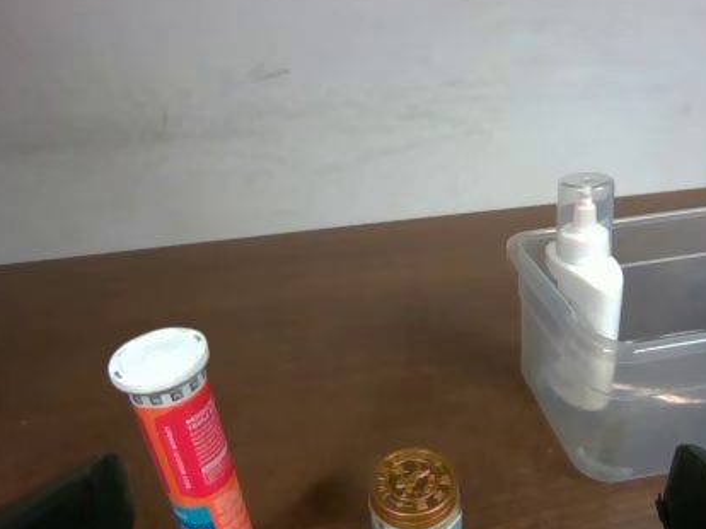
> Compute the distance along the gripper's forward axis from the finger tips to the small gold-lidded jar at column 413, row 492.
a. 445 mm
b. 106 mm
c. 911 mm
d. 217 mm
b.
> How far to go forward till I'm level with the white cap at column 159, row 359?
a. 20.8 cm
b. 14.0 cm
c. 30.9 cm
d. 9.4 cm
d.
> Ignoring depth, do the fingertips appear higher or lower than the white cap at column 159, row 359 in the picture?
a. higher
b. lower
b.
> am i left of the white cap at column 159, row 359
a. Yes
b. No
b.
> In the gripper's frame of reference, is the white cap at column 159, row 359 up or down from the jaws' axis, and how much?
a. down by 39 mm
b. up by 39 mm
a.
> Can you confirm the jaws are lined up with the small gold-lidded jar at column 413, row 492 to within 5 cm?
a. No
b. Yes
a.
